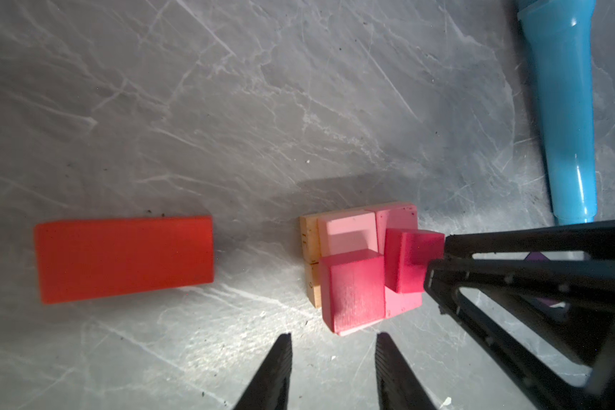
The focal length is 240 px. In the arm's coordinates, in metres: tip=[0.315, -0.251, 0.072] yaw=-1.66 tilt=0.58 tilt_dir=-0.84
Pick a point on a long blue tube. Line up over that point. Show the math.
Long blue tube: pixel (556, 21)
Where the gripper would land: (292, 294)
Offset right in the image ≈ 0.200 m
Offset up in the image ≈ 0.181 m
Image right, in the arm's axes = (cos(yaw), sin(yaw)) = (cos(-1.66), sin(-1.66)) = (-0.089, -0.996)
Image up, in the arm's axes = (-sin(yaw), cos(yaw)) = (0.996, -0.089)
Move = offset right × image right + offset up × image up = 0.200 × (-0.089, -0.996) + 0.181 × (0.996, -0.089) = (0.162, -0.215) m
Target = tip + move = (0.315, -0.251) + (0.162, -0.215) = (0.477, -0.466) m
Distance to move = √(0.162² + (-0.215)²) = 0.269 m
Lined up already (within 0.02 m)? 0.269 ≥ 0.02, so no
